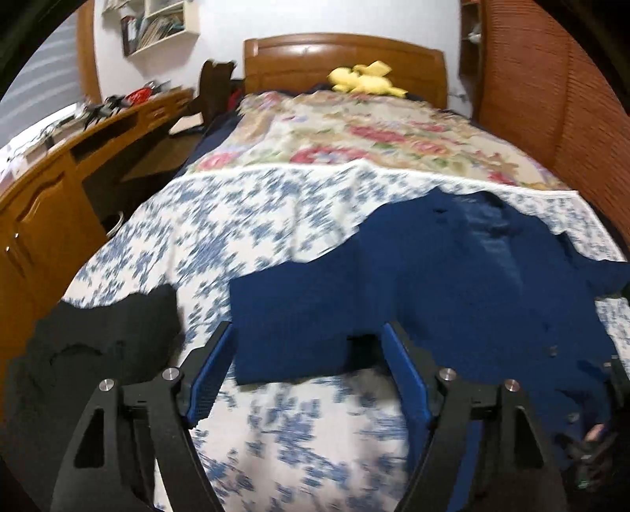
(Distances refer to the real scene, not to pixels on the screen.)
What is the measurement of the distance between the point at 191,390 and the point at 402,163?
2.043 feet

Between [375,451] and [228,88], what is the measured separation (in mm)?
1457

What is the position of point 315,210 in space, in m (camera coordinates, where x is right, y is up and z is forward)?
(0.010, 0.086, 0.375)

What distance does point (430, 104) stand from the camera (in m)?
1.28

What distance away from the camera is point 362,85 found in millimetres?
1099

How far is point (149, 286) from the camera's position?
279 millimetres

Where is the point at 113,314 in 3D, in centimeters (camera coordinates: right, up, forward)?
(-20.5, -5.2, 19.0)

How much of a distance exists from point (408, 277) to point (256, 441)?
223 mm

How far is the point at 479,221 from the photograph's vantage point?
13.88 inches

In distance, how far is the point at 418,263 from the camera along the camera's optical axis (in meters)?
0.27

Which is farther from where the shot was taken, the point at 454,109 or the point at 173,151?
the point at 454,109

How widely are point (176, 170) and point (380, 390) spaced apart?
36.86 inches

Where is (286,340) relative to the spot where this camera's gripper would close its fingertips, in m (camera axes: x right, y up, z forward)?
(-0.021, -0.034, 0.085)

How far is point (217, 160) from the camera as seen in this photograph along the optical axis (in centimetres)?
59.2

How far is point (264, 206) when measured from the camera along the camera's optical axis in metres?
0.39

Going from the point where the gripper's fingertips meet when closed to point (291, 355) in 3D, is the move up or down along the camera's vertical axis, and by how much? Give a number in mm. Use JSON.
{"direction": "down", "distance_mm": 47}

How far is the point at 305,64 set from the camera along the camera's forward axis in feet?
3.78

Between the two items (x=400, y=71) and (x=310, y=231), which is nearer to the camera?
(x=310, y=231)

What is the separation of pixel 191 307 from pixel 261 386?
12.9cm

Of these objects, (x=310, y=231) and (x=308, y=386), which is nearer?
(x=308, y=386)

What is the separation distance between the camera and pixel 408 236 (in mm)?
312

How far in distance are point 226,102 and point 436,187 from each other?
1.15m

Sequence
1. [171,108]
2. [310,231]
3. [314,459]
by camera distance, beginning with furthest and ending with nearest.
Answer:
[171,108] > [310,231] > [314,459]

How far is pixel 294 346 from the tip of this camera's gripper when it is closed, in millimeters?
93

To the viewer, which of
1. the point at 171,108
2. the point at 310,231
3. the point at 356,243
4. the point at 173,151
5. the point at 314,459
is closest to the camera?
the point at 314,459

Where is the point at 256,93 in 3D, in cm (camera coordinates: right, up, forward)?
(-32.2, 103.4, 117.0)

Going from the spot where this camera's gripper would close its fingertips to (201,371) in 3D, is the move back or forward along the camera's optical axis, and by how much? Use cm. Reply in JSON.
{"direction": "back", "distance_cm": 5.6}
